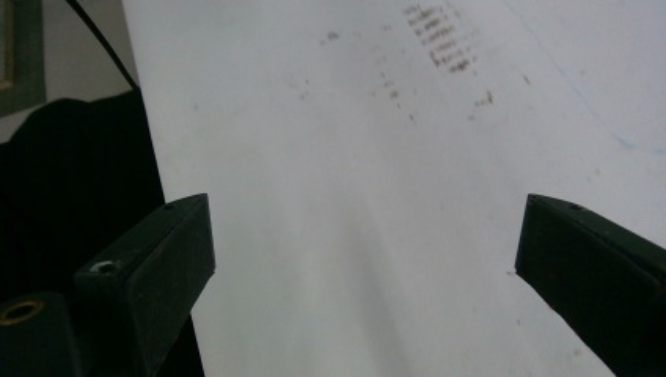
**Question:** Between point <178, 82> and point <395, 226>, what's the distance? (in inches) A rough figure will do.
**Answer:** 8

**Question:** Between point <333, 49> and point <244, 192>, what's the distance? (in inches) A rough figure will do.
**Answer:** 5

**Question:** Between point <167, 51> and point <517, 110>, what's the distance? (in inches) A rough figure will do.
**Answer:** 11

